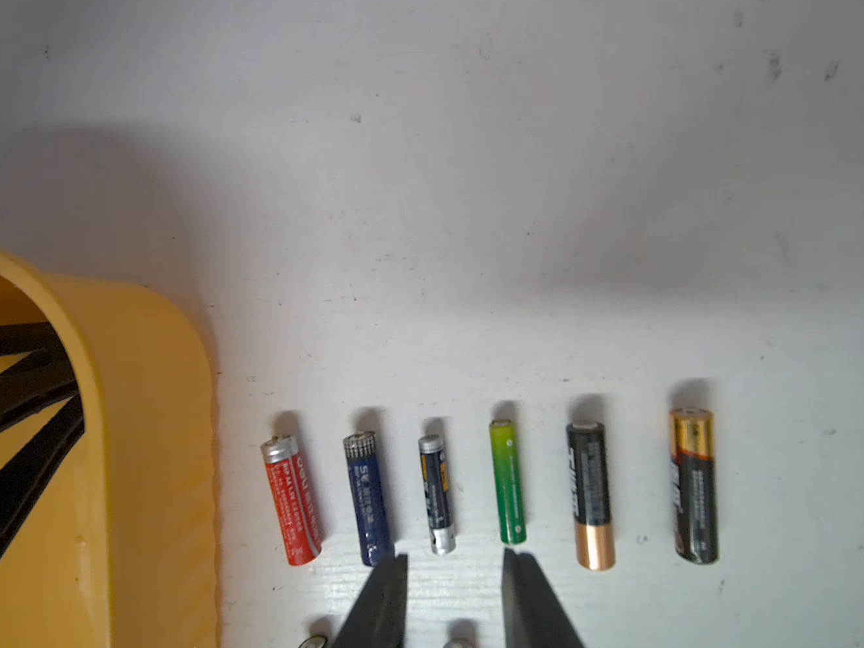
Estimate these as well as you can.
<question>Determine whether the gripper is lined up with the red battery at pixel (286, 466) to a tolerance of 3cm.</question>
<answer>no</answer>
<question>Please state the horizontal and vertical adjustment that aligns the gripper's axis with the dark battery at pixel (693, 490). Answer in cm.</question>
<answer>8.4cm to the right; 2.6cm down</answer>
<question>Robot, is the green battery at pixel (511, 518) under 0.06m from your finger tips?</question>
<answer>no</answer>
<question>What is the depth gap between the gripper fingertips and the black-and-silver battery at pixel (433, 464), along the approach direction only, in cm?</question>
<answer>6.5cm</answer>
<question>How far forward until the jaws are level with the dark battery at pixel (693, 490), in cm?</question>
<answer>4.9cm</answer>
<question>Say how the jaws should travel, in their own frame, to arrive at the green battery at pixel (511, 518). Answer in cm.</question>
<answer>2.3cm to the right; 4.5cm down; 5.4cm forward</answer>
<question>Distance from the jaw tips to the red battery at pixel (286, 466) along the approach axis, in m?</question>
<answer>0.069m</answer>
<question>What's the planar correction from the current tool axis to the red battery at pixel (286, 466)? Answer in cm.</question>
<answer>6.5cm to the left; 3.6cm down</answer>
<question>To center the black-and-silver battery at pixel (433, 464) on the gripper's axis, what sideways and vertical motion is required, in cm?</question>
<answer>0.6cm to the left; 3.1cm down</answer>
